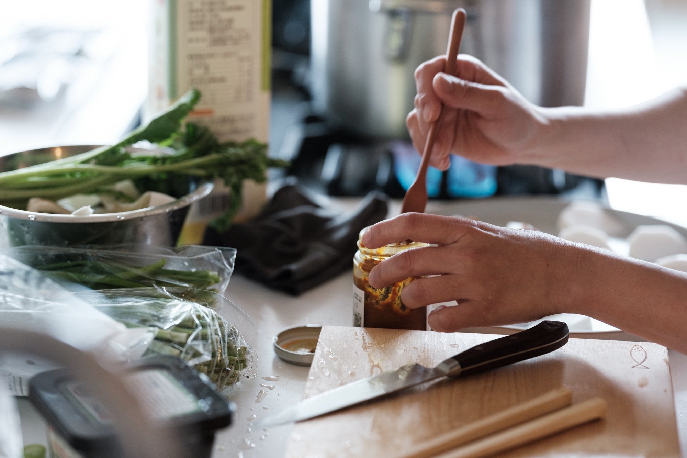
How far away does the plastic bag of greens near (185, 328) sit from the point where this was shot?
About 65.6 centimeters from the camera.

How long would the glass jar near (384, 297) be if I held it up to a ruler?
I'd put the glass jar near (384, 297) at 7.5 centimeters.

Which is farther from the spot the photo was taken from, the wooden spoon or the kitchen knife?
It would be the wooden spoon.

Of the glass jar near (384, 297) and the dark cloth towel, which lies nearer to the camera?
It's the glass jar.

